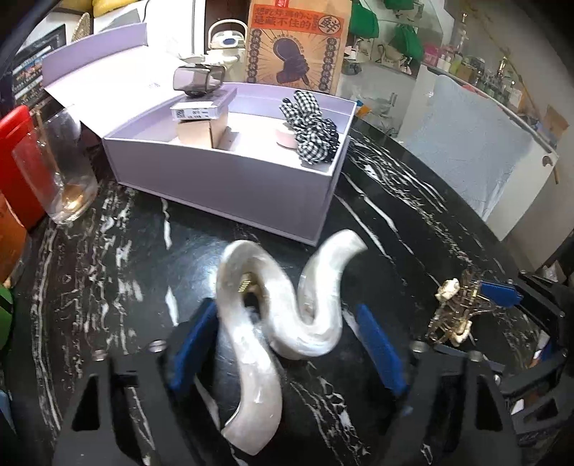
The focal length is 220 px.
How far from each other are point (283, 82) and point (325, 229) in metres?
0.266

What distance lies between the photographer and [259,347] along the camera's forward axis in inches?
3.53

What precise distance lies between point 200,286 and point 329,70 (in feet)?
1.129

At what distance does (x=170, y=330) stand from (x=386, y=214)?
19.6cm

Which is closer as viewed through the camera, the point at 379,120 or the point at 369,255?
the point at 369,255

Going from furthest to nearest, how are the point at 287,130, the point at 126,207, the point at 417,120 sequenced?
the point at 417,120 > the point at 287,130 > the point at 126,207

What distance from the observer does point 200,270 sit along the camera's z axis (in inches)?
5.36

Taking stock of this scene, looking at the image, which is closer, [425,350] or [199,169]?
[425,350]

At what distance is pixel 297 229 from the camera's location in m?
0.151

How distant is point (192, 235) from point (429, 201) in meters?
0.249

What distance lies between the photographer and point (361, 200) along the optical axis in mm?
197

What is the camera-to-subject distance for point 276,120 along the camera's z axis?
29.6 centimetres

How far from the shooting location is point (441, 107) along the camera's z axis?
541 mm

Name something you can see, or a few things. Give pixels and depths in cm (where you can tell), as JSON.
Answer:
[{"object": "brown printed paper bag", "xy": [298, 43]}, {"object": "red container", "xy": [18, 161]}, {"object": "pink roll", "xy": [287, 138], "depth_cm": 22.7}, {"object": "open lilac box", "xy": [222, 176], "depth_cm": 13.7}, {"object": "drinking glass", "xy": [61, 169]}, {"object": "black marble table", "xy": [108, 269], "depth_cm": 12.6}]

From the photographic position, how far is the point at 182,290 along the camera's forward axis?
12.6cm

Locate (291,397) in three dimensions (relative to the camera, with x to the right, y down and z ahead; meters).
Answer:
(0.003, 0.081, 0.094)

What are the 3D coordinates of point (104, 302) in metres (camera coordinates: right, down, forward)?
(-0.126, 0.042, 0.110)

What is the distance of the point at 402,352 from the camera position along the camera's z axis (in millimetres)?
67
